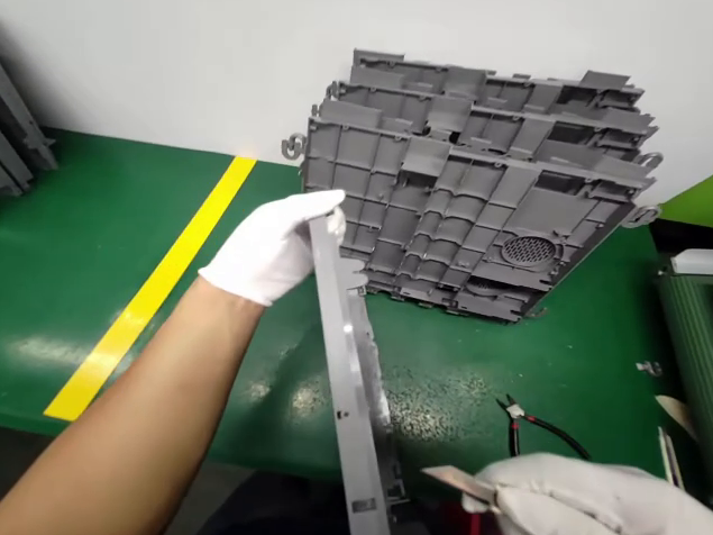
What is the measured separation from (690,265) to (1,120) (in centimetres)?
124.0

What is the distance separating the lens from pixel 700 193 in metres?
0.930

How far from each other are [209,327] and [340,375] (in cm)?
11.4

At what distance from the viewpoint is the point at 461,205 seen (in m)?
0.432

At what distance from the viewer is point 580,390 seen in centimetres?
60.0

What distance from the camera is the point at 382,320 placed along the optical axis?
24.36 inches

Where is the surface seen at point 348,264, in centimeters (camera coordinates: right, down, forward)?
(-0.6, -0.3, 24.5)

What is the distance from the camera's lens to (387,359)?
23.37 inches

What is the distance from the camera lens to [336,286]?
0.769 feet

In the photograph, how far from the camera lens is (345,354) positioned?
8.36 inches

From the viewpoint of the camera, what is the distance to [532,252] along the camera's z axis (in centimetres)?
49.6

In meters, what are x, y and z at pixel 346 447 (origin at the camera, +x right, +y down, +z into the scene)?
(-0.005, 0.121, 0.187)

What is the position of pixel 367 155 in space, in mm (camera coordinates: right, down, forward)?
(13, -188, 442)

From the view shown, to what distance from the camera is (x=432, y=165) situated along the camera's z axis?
1.400ft

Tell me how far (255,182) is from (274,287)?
22.26 inches

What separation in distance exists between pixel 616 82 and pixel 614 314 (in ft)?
1.747

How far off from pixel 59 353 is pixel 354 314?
1.696 feet

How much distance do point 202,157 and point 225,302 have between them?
2.286ft
